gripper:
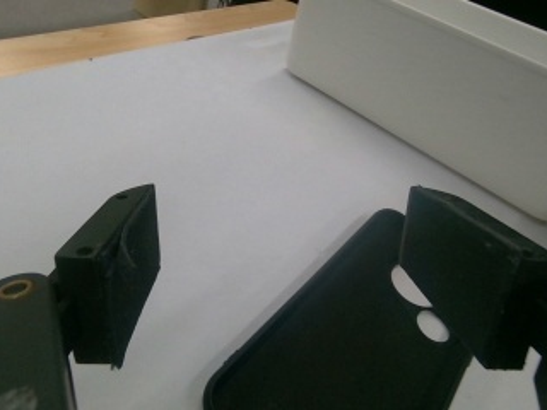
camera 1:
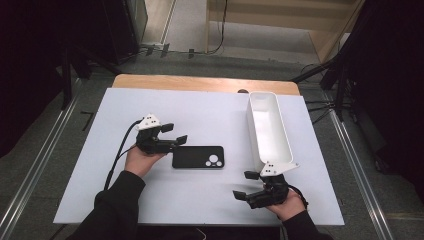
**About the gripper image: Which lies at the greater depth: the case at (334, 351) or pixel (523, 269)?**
The farther one is the case at (334, 351).

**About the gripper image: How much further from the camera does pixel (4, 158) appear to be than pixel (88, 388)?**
66 mm farther.

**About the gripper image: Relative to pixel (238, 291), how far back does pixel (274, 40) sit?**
Something like 223 mm.

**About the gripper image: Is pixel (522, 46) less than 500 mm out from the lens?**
yep

